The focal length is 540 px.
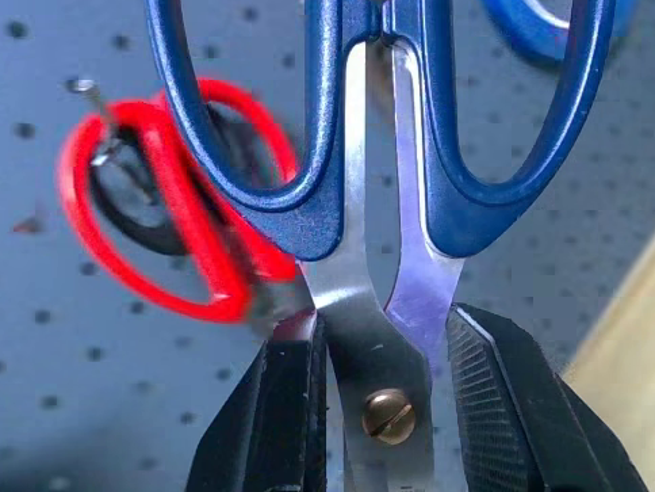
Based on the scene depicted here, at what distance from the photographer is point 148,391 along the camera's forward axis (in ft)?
0.774

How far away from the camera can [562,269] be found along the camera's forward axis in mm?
357

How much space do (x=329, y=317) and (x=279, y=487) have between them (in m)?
0.038

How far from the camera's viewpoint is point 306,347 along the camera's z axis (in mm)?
82

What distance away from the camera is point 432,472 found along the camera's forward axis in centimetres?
9.8

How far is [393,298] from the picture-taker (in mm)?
96

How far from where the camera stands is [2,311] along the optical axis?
0.208m

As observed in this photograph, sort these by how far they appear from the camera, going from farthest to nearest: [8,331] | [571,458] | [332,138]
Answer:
[8,331], [332,138], [571,458]

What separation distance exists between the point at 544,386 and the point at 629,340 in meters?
0.299

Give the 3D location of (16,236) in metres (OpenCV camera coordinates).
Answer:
(-0.119, -0.004, 0.205)

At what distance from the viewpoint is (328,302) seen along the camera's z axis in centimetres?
9.3

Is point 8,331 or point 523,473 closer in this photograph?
point 523,473

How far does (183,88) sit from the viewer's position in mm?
87

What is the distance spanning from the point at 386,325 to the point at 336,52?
4.7 cm

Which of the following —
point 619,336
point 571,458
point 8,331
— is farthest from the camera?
point 619,336

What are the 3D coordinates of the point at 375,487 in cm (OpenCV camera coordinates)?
(0.9, 4.6, 9.9)

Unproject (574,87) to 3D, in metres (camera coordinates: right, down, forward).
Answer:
(0.043, -0.027, 0.092)

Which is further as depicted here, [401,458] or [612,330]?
[612,330]

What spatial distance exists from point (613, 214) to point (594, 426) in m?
0.350

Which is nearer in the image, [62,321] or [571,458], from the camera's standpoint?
[571,458]

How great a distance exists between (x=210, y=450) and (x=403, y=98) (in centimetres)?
6.3

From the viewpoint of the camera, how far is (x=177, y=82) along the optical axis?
8.7 centimetres
